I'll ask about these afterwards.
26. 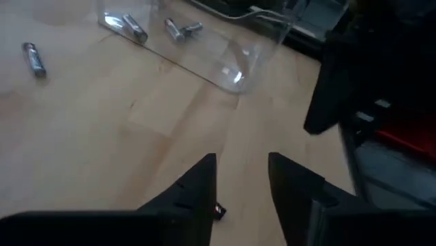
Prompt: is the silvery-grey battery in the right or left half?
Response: left

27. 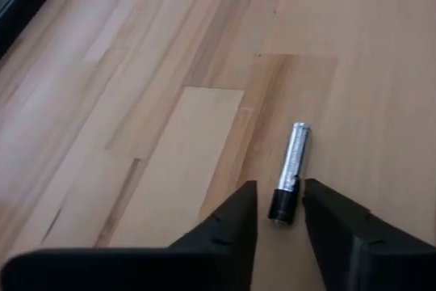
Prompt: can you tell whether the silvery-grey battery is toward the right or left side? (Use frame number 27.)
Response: right

